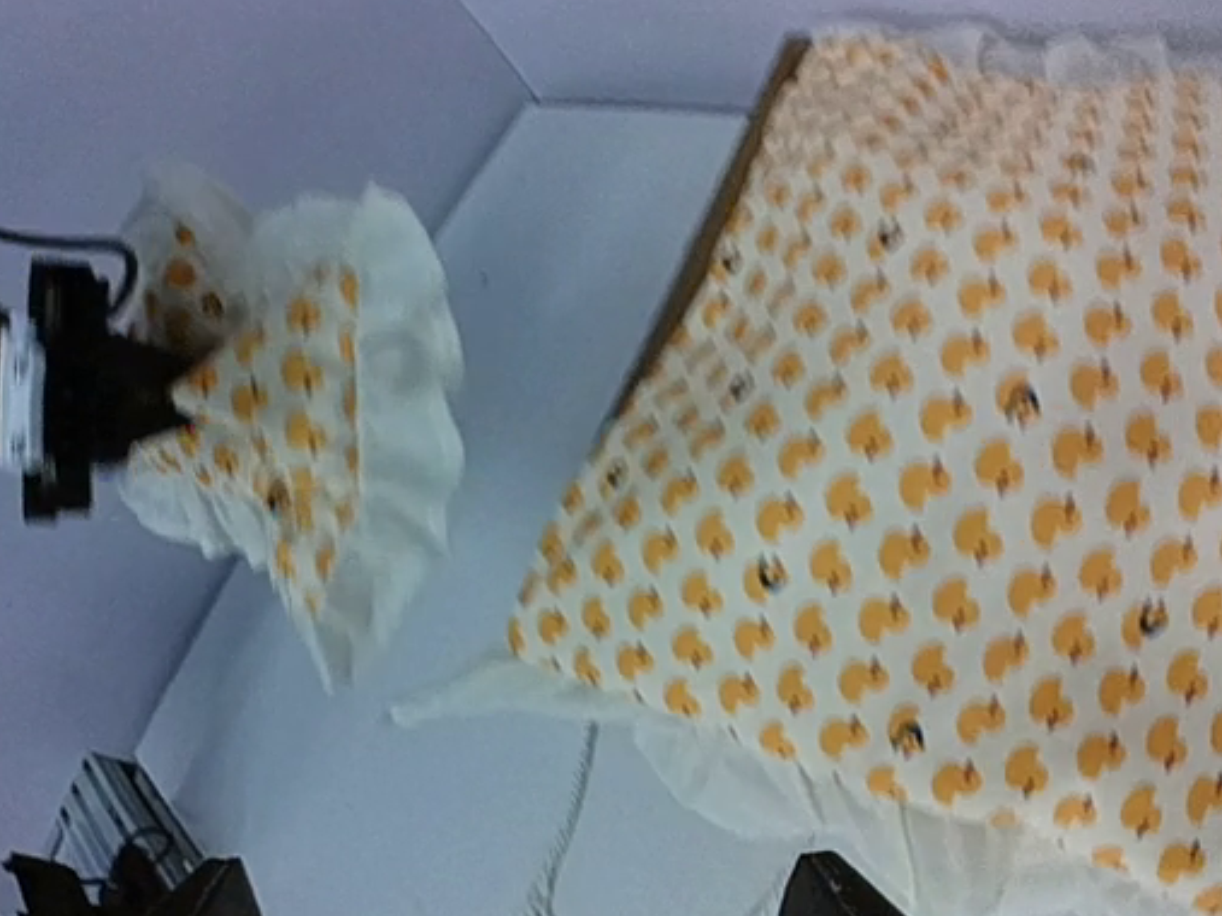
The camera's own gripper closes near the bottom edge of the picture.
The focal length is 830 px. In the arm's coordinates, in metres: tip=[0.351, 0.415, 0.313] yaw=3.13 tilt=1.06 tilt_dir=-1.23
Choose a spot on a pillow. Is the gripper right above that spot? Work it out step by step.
Pillow: pixel (941, 524)
Going straight down, the gripper lands at: (883, 869)
Error right in the picture ≈ 0.057 m
Error up in the picture ≈ 0.099 m
Picture right, in the arm's axes = (cos(yaw), sin(yaw)) = (cos(3.13), sin(3.13)) = (-1.000, 0.012)
Picture up, in the arm's axes = (-sin(yaw), cos(yaw)) = (-0.012, -1.000)
Move = error right × picture right + error up × picture up = 0.057 × (-1.000, 0.012) + 0.099 × (-0.012, -1.000) = (-0.058, -0.098) m
Target = tip + move = (0.351, 0.415) + (-0.058, -0.098) = (0.293, 0.317) m
Length of the move = √((-0.058)² + (-0.098)²) = 0.114 m
Lined up (within 0.02 m)? 0.114 ≥ 0.02, so no
